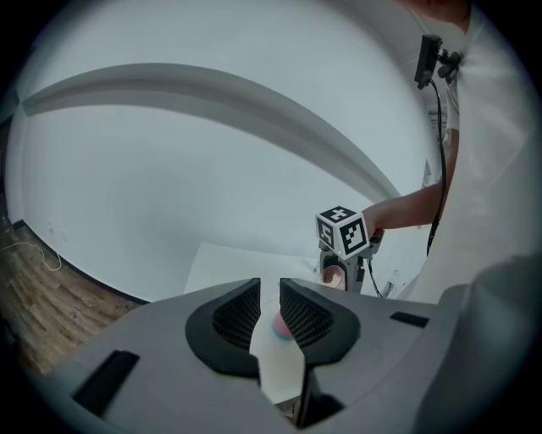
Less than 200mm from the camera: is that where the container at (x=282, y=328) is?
nope
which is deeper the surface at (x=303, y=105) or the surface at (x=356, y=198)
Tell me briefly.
My answer is the surface at (x=356, y=198).
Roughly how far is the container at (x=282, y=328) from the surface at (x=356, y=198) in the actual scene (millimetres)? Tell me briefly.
Best guess: 945mm.
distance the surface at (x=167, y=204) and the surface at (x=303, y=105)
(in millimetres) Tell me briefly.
Looks like 783mm.
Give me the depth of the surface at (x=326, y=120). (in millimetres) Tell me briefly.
About 486mm from the camera.
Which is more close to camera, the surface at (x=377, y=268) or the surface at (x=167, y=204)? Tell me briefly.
Closer: the surface at (x=167, y=204)
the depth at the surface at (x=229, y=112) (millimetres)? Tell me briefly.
Roughly 489mm from the viewpoint.
